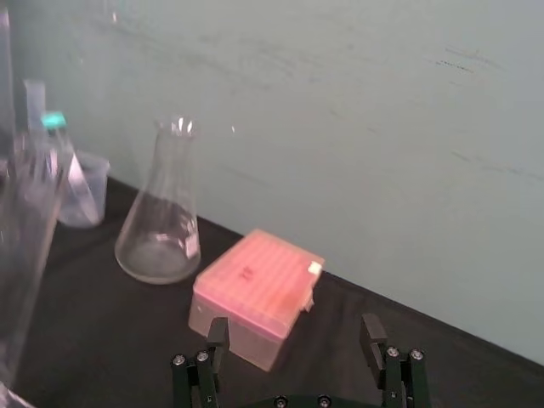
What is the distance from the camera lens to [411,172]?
0.60m

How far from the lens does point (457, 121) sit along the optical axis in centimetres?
54.6

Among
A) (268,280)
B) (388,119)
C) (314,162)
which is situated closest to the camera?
(268,280)

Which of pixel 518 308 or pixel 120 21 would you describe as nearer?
pixel 518 308

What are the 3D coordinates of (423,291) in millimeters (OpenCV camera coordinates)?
(293, 163, 657)

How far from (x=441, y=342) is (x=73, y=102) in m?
0.89

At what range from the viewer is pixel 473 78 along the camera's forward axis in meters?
0.52

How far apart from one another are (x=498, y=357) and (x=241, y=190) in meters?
0.52

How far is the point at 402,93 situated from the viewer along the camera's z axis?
0.56m

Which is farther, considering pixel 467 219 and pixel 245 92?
pixel 245 92

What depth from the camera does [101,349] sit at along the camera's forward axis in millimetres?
244

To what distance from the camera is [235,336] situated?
267 mm

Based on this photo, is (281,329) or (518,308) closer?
(281,329)

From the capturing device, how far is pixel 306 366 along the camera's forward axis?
0.29 m

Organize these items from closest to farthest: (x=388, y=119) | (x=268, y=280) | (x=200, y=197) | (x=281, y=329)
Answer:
(x=281, y=329), (x=268, y=280), (x=388, y=119), (x=200, y=197)

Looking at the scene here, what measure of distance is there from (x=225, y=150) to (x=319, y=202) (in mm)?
225

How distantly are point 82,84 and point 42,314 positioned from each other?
690mm

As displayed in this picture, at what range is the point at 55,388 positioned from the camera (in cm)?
21.3

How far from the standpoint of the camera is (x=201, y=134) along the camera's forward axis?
0.71 metres

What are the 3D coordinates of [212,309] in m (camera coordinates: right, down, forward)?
(-0.051, 0.080, 0.267)

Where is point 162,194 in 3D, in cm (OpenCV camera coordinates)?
(-10.3, -1.4, 30.7)

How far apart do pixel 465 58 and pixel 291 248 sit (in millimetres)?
427

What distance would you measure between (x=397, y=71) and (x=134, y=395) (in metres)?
0.57
